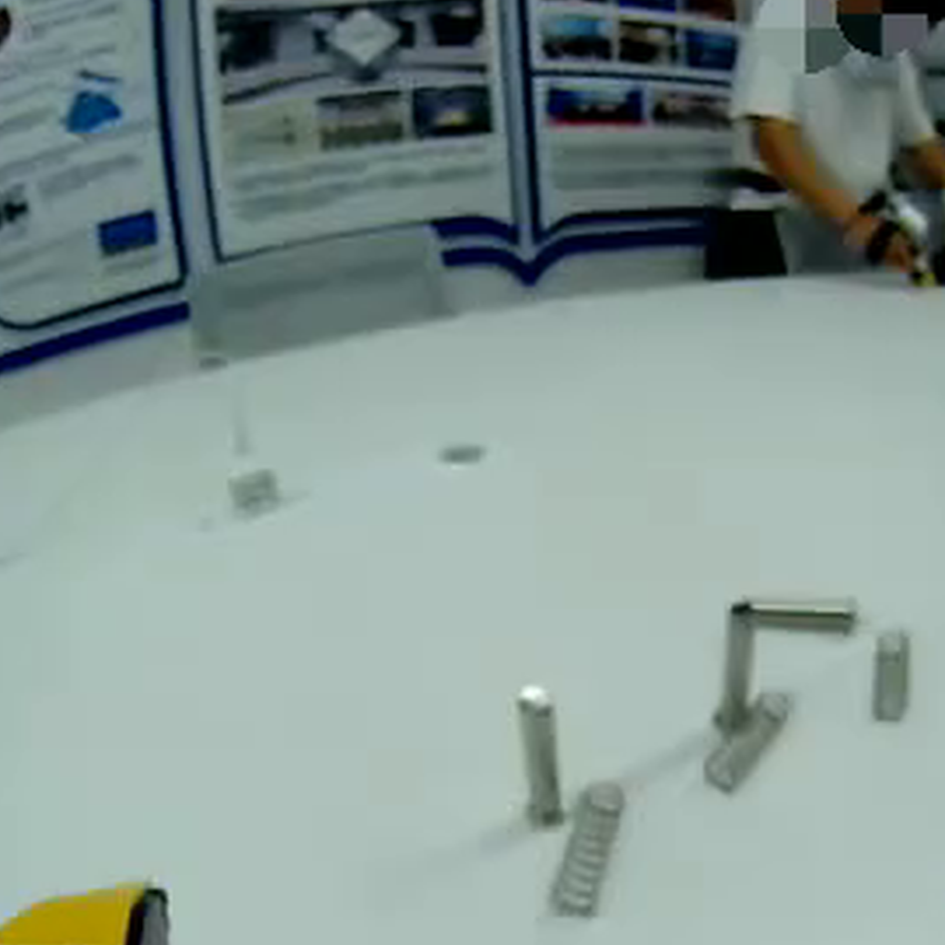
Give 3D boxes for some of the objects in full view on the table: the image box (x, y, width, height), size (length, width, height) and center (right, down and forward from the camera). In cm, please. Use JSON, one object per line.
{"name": "silver metal pin", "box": [518, 686, 46, 144], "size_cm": [1.1, 0.9, 5.8], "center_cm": [2.3, 10.3, 24.3]}

